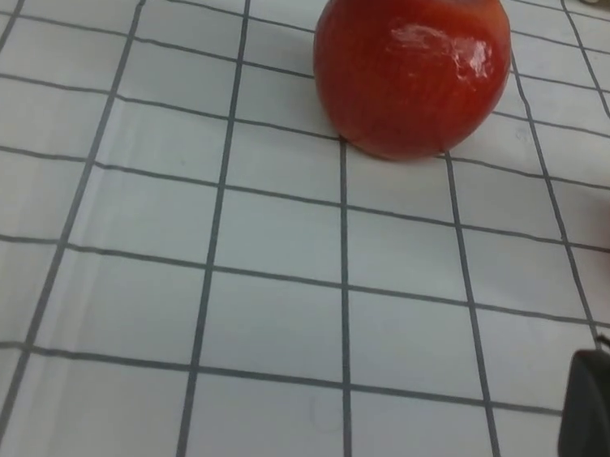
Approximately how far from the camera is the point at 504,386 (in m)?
0.259

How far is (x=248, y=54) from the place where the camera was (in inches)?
14.22

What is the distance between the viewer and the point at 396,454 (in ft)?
0.760

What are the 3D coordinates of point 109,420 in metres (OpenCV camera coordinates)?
(-0.057, 0.056, 0.217)

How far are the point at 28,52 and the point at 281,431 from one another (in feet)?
0.663

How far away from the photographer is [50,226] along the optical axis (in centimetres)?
26.0

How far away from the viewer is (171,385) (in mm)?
229

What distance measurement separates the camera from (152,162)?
29.4cm

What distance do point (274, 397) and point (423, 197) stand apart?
0.125 metres

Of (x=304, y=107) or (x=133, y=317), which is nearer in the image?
(x=133, y=317)

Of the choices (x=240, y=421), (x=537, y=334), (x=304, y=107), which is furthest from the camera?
(x=304, y=107)

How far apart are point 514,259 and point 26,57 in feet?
0.739

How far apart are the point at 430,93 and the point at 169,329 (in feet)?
0.413

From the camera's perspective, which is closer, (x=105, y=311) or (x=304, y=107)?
(x=105, y=311)

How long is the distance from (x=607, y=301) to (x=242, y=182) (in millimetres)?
158

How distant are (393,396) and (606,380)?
149mm

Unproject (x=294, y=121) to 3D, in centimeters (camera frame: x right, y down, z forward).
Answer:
(-0.5, -4.9, 33.2)

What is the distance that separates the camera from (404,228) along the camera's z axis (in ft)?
0.996

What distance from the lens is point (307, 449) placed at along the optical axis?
0.225m

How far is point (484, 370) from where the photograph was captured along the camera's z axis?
0.859 ft

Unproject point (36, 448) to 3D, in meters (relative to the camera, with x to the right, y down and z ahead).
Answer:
(-0.074, 0.061, 0.206)

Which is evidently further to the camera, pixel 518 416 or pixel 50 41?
pixel 50 41

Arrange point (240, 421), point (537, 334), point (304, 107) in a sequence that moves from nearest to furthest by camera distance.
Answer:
point (240, 421) < point (537, 334) < point (304, 107)
